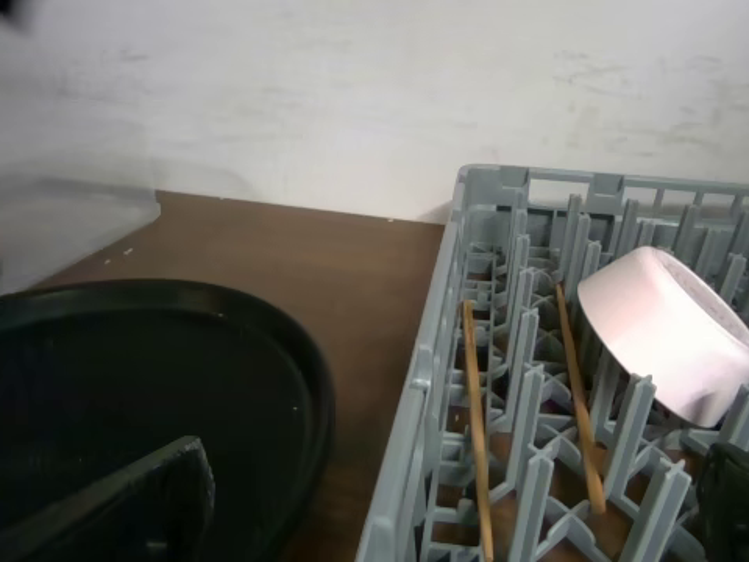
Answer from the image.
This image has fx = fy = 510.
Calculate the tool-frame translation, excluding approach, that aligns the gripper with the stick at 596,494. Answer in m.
Right: 0.081m, down: 0.150m

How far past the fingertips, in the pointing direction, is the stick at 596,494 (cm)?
~13.1cm

